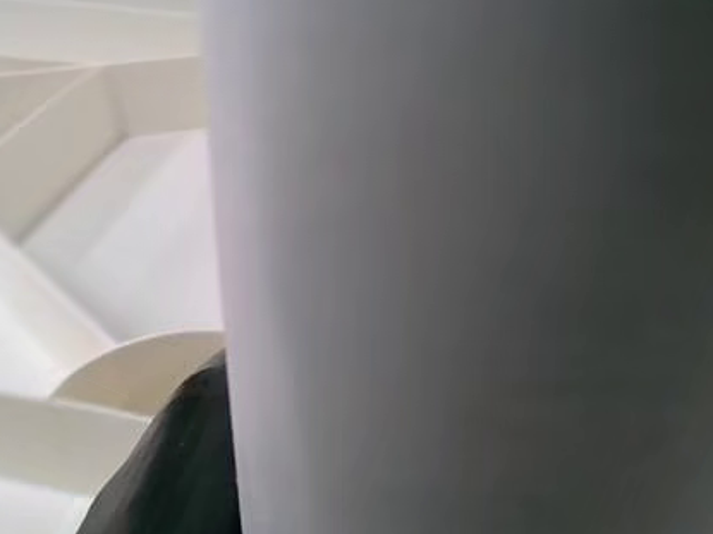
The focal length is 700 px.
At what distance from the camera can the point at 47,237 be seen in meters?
0.214

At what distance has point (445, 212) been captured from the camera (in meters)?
0.047

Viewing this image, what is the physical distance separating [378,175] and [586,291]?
0.054ft

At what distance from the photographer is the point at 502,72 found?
0.140ft

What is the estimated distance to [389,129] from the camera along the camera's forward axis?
0.150 feet

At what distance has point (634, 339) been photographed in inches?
1.98

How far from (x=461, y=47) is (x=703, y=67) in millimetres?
14

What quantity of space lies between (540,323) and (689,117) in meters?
0.016

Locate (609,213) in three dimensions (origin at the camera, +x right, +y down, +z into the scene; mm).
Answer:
(16, -3, 46)

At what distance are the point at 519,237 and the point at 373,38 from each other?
0.052ft

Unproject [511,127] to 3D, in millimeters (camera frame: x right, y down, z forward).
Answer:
(10, -9, 44)

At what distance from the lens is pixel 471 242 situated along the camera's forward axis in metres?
0.047

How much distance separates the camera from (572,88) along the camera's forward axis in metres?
0.042

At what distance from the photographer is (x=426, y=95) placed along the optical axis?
4.4 centimetres

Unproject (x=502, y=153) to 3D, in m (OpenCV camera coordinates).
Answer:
(0.009, -0.007, 0.045)

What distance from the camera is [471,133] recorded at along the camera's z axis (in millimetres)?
44
